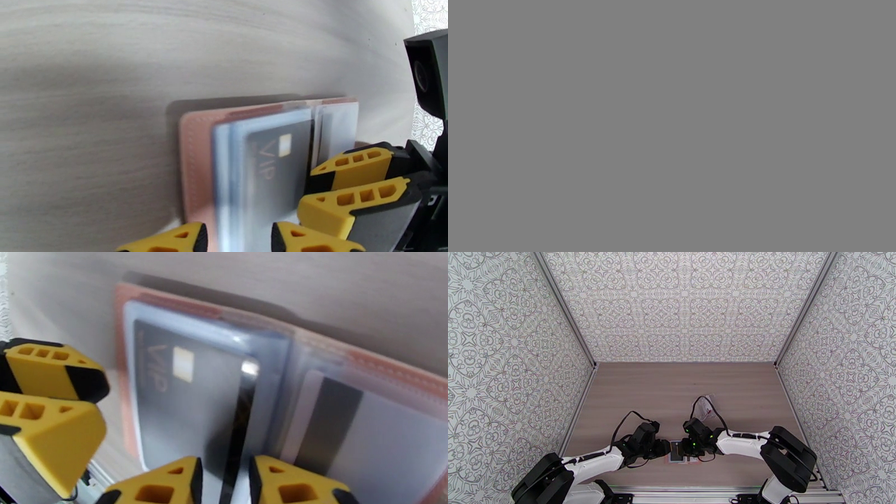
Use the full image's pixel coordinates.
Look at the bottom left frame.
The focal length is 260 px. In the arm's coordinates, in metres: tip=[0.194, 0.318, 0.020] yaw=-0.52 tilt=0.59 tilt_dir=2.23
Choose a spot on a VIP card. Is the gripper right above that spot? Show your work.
VIP card: pixel (183, 396)
Where the gripper would land: (236, 468)
Gap right in the image ≈ -0.019 m
Gap up in the image ≈ 0.029 m
Image right, in the arm's axes = (cos(yaw), sin(yaw)) = (cos(-0.52), sin(-0.52)) = (0.868, -0.497)
Image up, in the arm's axes = (-sin(yaw), cos(yaw)) = (0.497, 0.868)
Move = gap right * image right + gap up * image up = -0.019 * (0.868, -0.497) + 0.029 * (0.497, 0.868) = (-0.002, 0.035) m
Goal = tip + move = (0.194, 0.318) + (-0.002, 0.035) = (0.192, 0.353) m
Length of the move = sqrt((-0.002)^2 + 0.035^2) = 0.035 m
Lined up (within 0.02 m)? 0.035 >= 0.02, so no
